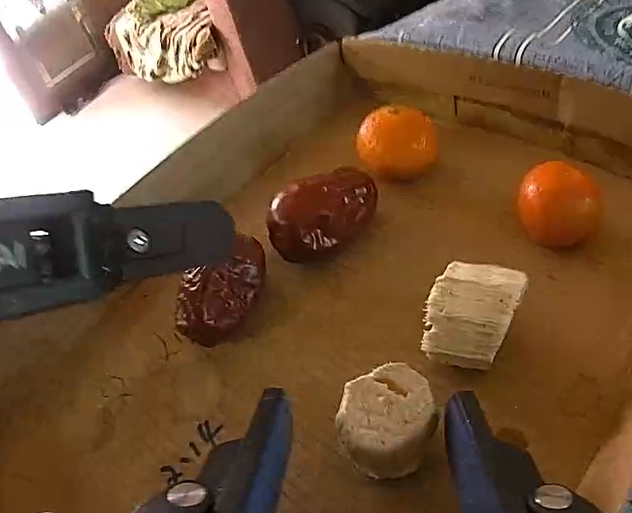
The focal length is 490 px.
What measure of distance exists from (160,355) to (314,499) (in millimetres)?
85

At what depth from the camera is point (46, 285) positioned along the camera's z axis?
0.06 m

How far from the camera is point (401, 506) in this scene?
0.12 m

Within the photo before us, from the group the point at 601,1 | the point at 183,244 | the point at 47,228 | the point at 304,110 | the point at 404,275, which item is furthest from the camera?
the point at 601,1

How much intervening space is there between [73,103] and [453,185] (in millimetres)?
3097

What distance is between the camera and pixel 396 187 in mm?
210

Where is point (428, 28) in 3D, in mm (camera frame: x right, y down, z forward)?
(74, -157, 302)

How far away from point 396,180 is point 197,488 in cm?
16.2

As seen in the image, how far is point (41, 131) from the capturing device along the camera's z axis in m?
2.59

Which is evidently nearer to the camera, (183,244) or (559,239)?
(183,244)

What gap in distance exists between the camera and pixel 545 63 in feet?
0.83

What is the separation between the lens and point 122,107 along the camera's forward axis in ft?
7.67

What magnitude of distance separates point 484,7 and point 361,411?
319mm

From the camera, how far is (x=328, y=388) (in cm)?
15.4

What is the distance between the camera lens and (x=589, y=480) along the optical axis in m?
0.10

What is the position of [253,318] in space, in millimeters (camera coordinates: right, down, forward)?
(-24, 23, 181)

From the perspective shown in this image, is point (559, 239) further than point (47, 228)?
Yes

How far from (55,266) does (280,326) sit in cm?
11.5

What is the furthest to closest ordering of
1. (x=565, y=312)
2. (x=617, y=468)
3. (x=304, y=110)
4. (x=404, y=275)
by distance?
(x=304, y=110) > (x=404, y=275) > (x=565, y=312) > (x=617, y=468)

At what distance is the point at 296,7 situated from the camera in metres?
1.34

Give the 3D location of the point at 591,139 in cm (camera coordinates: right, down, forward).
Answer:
(11.9, -5.3, 18.5)

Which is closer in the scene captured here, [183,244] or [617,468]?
[617,468]

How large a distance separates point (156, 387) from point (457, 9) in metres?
0.32
